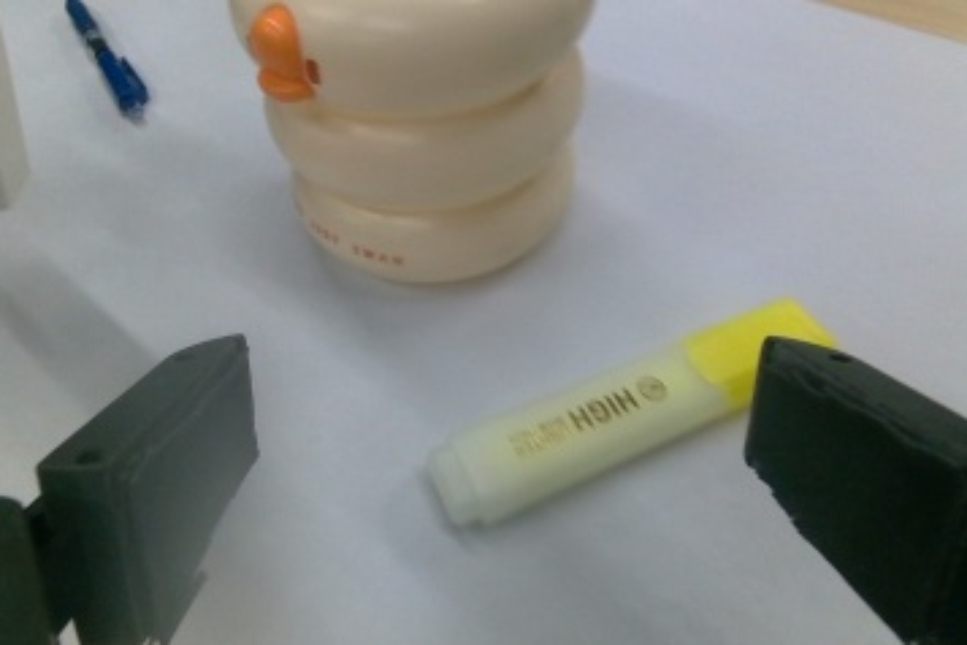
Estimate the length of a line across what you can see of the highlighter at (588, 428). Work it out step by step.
True size ~ 12.0 cm
Opposite edges: (441, 496), (820, 322)
Apparent size = sqrt((820 - 441)**2 + (496 - 322)**2) = 417 px
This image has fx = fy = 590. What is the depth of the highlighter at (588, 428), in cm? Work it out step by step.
Depth = focal length * true size / apparent size = 590 * 12.0 / 417 = 17.0 cm
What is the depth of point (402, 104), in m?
0.145
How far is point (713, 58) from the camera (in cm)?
28.0
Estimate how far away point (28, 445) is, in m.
0.178
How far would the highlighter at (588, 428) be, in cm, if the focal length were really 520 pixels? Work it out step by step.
Depth = focal length * true size / apparent size = 520 * 12.0 / 417 = 15.0 cm
